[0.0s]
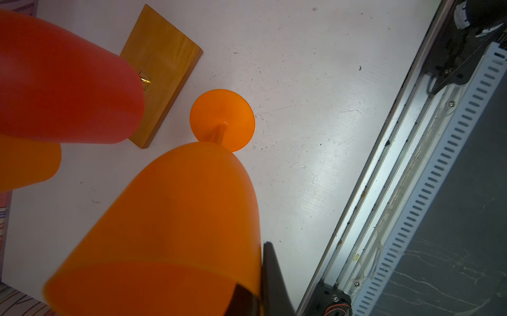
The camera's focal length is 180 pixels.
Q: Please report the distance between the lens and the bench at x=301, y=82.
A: 32.1 cm
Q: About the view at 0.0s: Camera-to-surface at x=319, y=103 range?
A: 32.2 cm
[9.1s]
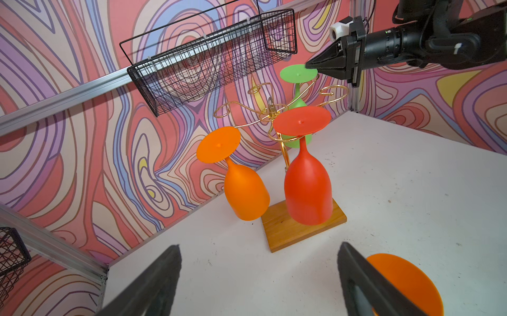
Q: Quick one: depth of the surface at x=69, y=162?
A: 46.4 cm
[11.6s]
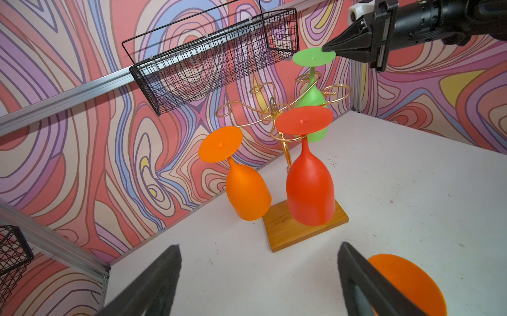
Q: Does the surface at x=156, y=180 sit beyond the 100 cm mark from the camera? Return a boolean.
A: false
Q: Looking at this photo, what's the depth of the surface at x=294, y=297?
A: 38.2 cm
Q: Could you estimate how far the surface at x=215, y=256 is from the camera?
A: 50.5 cm
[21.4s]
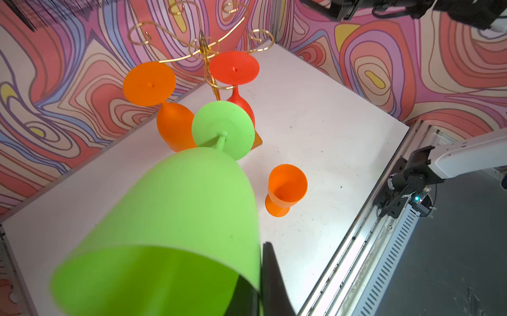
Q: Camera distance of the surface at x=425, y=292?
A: 43.5 cm
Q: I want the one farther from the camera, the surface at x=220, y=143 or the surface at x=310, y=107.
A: the surface at x=310, y=107
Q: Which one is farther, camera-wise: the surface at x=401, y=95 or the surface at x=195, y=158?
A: the surface at x=401, y=95
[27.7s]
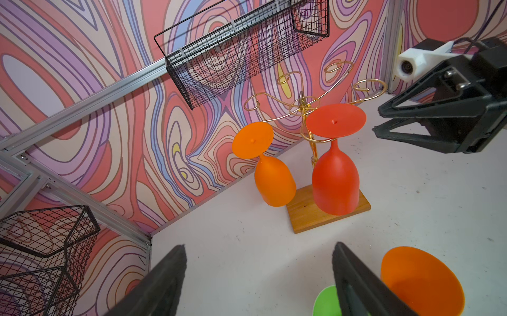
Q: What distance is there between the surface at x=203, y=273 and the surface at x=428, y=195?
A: 64.4 cm
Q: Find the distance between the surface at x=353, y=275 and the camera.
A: 7.5 cm
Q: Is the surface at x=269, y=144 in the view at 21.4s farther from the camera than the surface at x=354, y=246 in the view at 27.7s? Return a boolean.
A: true
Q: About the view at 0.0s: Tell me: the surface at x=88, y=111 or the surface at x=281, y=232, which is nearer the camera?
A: the surface at x=88, y=111
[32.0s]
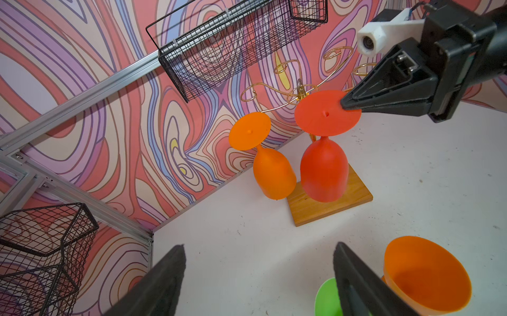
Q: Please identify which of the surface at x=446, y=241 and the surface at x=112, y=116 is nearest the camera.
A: the surface at x=446, y=241
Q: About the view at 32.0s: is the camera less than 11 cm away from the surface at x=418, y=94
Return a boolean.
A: false
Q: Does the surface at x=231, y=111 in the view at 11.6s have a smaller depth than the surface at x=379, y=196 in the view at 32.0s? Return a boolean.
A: false
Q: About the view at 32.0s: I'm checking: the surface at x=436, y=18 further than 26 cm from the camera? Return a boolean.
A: false
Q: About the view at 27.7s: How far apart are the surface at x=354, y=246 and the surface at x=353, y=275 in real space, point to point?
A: 44.5 cm
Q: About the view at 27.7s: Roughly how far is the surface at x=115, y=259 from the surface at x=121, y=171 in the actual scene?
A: 26.4 cm
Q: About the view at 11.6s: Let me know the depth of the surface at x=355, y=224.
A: 45.9 cm
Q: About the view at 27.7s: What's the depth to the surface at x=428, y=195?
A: 45.4 cm
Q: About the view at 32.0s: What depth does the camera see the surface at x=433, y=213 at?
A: 40.4 cm
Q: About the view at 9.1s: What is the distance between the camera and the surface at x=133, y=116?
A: 49.8 cm
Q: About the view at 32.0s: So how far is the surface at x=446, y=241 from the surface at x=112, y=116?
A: 84.5 cm
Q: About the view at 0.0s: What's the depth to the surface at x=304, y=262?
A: 36.3 cm
